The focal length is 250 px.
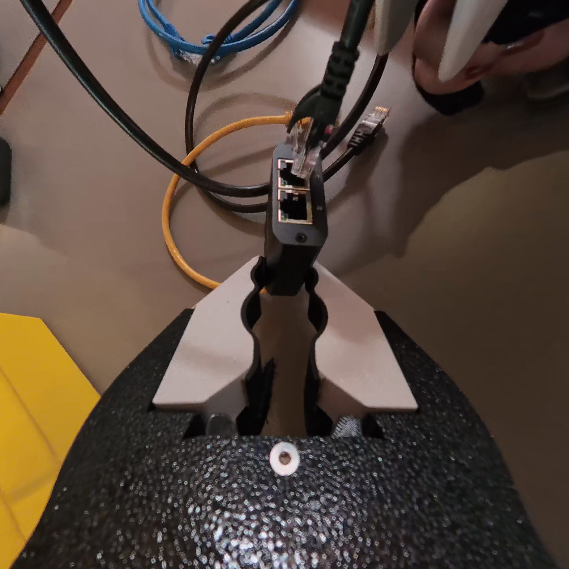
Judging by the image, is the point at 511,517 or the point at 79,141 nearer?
the point at 511,517

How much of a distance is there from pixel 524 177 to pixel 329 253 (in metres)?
0.127

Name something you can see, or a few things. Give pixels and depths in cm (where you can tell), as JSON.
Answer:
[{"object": "coiled blue cord", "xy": [209, 39]}, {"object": "loose black plug", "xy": [368, 129], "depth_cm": 16.6}, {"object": "black ethernet cord", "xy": [339, 68]}, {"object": "small black switch", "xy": [293, 242], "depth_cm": 9.1}]

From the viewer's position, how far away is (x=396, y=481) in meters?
0.047

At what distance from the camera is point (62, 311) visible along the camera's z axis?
0.205 metres

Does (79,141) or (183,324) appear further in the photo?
(79,141)

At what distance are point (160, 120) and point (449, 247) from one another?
10.05 inches

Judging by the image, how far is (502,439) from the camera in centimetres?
13.5

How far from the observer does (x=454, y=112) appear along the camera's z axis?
156 mm

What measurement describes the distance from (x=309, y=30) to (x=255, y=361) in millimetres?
270

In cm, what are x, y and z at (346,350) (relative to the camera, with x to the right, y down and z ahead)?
(1.9, 2.1, 7.8)

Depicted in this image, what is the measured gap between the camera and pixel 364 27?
0.234 ft

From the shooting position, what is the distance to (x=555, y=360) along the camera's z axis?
0.450ft

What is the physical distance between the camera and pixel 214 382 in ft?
0.222

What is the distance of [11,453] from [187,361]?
117 mm

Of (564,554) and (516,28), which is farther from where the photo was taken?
(564,554)

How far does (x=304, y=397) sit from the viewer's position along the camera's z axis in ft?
0.515

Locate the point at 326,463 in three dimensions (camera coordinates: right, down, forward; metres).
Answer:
(0.008, 0.035, 0.049)
